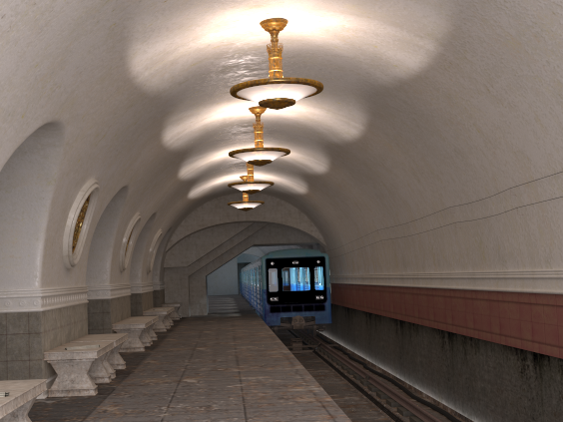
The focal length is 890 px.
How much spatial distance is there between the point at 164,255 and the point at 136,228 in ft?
34.8

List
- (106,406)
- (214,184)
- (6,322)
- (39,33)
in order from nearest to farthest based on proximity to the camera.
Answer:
(39,33), (106,406), (6,322), (214,184)

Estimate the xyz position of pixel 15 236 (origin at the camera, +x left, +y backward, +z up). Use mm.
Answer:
(3001, -9837, -293)

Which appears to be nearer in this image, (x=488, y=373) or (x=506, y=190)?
(x=506, y=190)

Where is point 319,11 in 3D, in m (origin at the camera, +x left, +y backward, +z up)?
(-0.39, -9.21, 2.07)

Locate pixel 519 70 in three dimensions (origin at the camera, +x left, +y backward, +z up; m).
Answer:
(-2.18, -8.28, 1.29)

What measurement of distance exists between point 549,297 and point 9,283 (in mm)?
5962

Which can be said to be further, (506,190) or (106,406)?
(506,190)

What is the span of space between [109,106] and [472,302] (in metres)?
6.01

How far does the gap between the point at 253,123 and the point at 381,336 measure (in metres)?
7.32

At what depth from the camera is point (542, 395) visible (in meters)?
10.4

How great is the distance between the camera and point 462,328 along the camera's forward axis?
43.7 ft

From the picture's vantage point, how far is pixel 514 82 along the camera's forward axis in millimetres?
8572

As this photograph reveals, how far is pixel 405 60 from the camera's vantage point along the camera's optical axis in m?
10.0

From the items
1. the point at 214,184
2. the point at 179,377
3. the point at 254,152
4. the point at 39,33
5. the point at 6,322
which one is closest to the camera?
the point at 39,33

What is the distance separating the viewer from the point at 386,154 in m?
14.5

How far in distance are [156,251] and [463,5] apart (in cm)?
1820

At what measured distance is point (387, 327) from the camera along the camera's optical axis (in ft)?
65.6

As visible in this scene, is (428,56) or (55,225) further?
(55,225)

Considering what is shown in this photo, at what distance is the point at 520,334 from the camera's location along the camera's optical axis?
1074 cm

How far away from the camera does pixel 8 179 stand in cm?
954

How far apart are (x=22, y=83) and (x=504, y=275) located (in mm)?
6677

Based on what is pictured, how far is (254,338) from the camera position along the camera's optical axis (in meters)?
18.2
